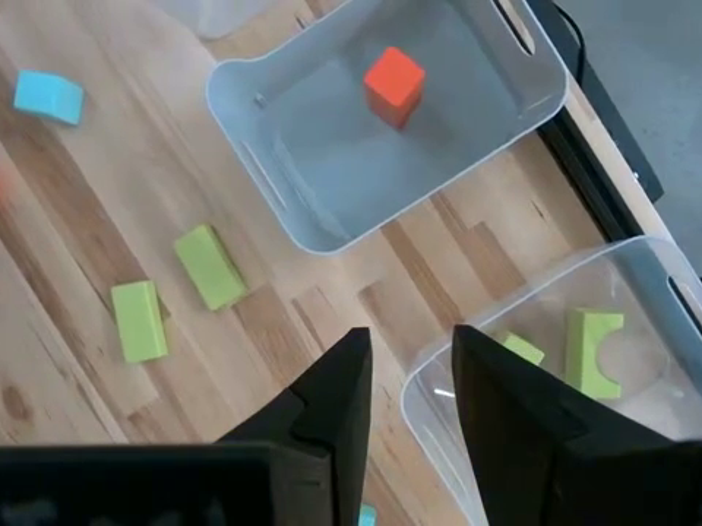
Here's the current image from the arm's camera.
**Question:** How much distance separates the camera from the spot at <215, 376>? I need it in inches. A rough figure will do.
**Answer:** Around 15 inches

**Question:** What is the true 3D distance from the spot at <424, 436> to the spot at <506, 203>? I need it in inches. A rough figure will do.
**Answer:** Around 8 inches

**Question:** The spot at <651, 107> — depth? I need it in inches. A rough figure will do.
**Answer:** Around 46 inches

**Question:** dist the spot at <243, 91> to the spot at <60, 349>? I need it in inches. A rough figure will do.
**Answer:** Around 10 inches

